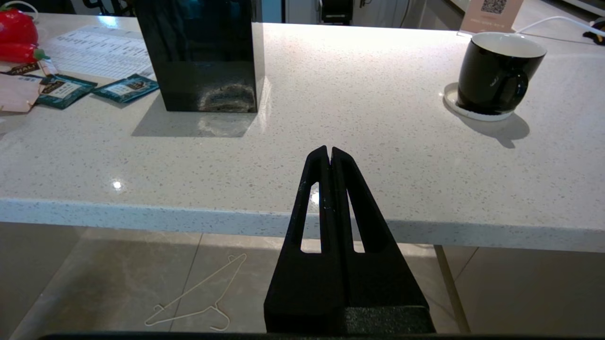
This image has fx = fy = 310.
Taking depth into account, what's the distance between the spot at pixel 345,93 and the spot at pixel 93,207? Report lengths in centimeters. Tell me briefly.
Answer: Somewhere around 38.7 centimeters.
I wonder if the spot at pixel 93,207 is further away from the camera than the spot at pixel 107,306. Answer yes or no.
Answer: no
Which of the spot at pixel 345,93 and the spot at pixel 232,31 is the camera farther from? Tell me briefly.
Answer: The farther one is the spot at pixel 345,93.
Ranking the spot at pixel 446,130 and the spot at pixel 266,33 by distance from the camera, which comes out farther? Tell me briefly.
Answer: That's the spot at pixel 266,33.
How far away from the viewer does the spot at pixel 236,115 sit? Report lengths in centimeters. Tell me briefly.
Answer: 44.9 centimeters.
